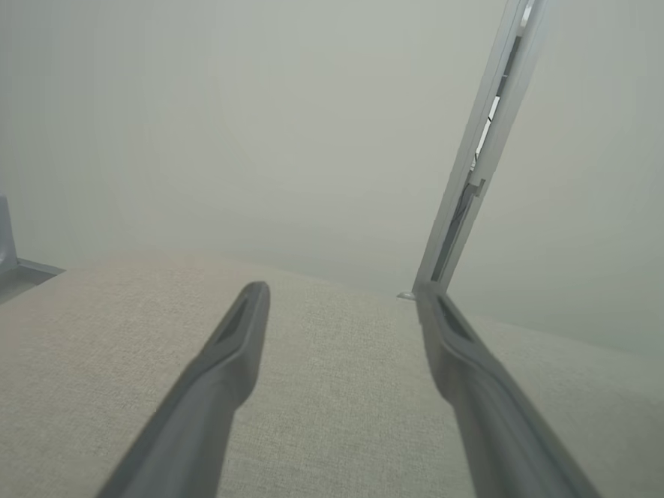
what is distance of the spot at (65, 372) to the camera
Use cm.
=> 26.1
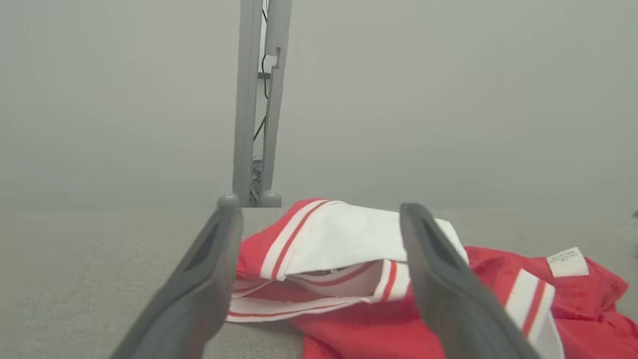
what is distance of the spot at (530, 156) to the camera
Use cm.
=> 83.3
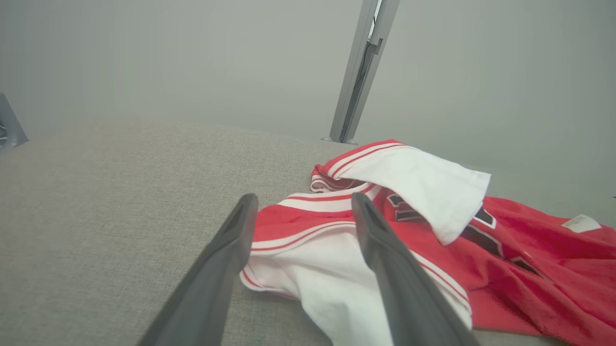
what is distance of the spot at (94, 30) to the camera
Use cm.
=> 51.0
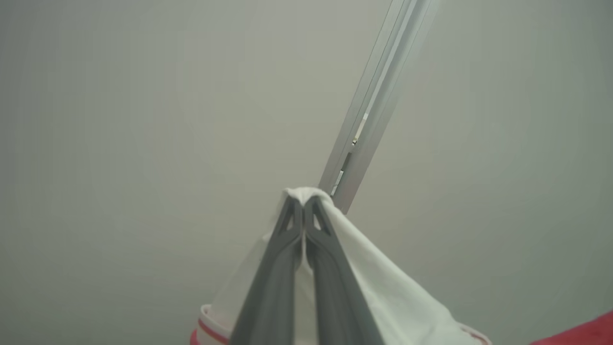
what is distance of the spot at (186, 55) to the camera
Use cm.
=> 32.8
